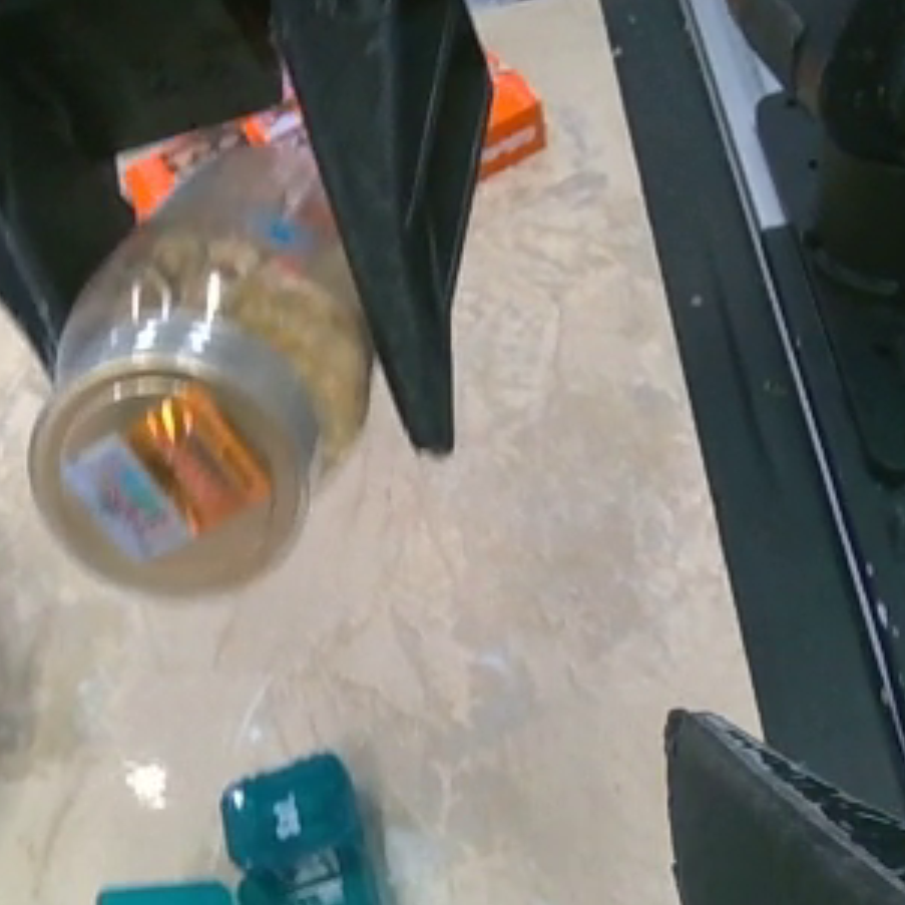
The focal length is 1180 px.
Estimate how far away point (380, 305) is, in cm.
19.2
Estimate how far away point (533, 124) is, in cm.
51.1
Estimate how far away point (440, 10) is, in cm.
20.3
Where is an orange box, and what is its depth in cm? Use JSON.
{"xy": [518, 124], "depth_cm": 50.8}
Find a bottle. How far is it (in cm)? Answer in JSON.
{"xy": [217, 350], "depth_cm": 15.8}
